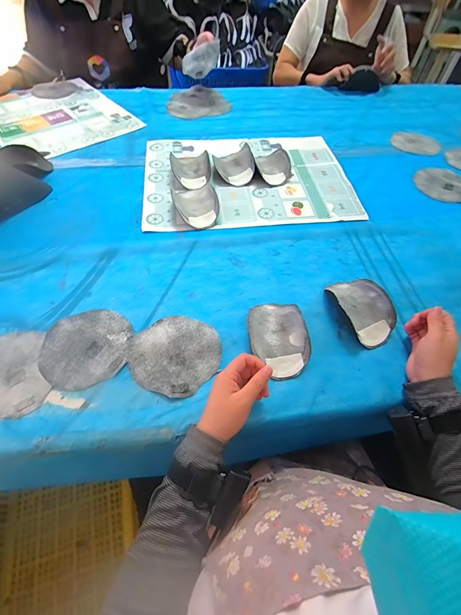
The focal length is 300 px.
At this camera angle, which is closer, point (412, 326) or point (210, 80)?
point (412, 326)

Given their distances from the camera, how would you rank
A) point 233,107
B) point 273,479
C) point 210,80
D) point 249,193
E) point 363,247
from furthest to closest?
point 210,80 > point 233,107 > point 249,193 > point 363,247 > point 273,479

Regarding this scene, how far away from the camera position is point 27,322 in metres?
0.530

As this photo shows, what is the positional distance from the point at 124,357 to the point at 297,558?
0.360 metres

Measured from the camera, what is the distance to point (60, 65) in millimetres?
1197

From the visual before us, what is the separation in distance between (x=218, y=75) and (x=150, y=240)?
2092 millimetres

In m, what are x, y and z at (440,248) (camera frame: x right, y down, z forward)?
(0.486, -0.136, 0.694)

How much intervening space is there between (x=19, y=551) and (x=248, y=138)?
58.77 inches

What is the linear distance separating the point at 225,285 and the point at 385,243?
1.305 ft

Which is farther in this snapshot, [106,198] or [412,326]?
[106,198]

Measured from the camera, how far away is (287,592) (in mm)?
218

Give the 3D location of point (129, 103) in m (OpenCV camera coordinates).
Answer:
(-0.346, -0.697, 1.027)

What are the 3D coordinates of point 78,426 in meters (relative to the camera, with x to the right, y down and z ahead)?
(-0.220, 0.172, 0.435)

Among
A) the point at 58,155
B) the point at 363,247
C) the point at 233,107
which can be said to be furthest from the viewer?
the point at 233,107

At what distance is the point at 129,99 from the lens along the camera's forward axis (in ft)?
3.432

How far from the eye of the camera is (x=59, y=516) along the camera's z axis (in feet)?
3.323

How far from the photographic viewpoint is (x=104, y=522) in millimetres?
998

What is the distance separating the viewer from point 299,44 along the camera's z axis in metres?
1.245

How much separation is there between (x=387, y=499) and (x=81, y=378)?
1.442 feet

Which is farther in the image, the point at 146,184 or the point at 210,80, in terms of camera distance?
the point at 210,80

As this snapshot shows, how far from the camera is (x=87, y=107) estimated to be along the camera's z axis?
1006 millimetres

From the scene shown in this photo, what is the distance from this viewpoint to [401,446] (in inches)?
22.85

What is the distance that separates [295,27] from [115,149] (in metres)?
0.981
